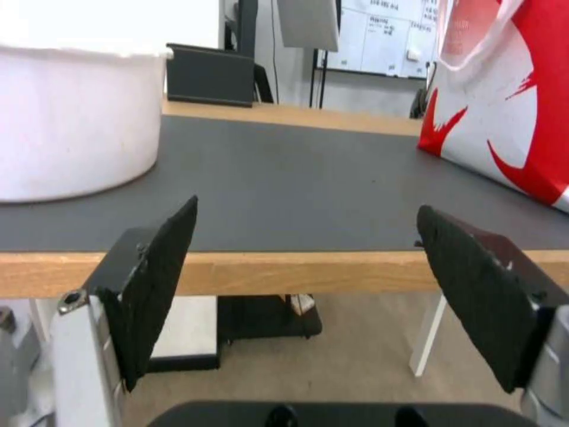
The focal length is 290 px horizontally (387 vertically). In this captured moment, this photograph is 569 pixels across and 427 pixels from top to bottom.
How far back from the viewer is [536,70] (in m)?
0.325

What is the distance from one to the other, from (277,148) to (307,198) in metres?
0.147

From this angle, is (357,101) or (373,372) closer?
(373,372)

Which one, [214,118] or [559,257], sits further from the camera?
[214,118]

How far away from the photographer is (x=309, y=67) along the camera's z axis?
296.1 cm

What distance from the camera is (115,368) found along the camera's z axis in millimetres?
78

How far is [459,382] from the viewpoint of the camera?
1194 millimetres

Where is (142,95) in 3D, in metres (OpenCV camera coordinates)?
(-0.127, -0.080, 0.255)

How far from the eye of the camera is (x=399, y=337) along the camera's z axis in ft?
4.447

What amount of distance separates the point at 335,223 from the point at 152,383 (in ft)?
3.374

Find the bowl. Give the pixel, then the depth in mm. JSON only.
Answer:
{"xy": [70, 118], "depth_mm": 215}

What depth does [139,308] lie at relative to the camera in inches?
3.35

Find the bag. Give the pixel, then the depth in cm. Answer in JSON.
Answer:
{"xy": [504, 107], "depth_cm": 36.2}

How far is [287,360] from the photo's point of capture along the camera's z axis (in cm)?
117.5

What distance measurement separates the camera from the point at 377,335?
1342 millimetres

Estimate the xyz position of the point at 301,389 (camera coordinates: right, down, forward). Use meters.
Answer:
(0.064, 0.499, 1.082)

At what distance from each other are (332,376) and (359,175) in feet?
3.043

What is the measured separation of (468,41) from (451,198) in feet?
0.580

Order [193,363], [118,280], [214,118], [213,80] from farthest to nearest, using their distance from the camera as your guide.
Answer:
[193,363] > [213,80] > [214,118] > [118,280]
